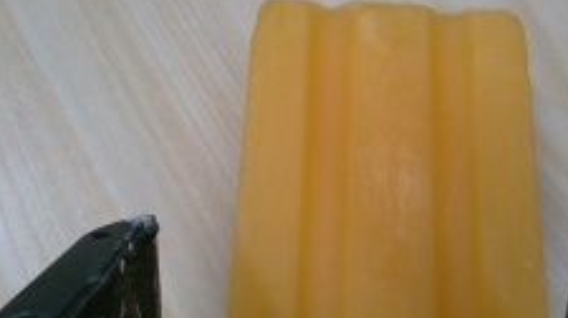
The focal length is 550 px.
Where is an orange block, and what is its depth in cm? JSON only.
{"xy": [390, 228], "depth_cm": 12.5}
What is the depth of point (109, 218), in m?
0.158
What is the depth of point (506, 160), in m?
0.129
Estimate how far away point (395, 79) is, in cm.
13.5
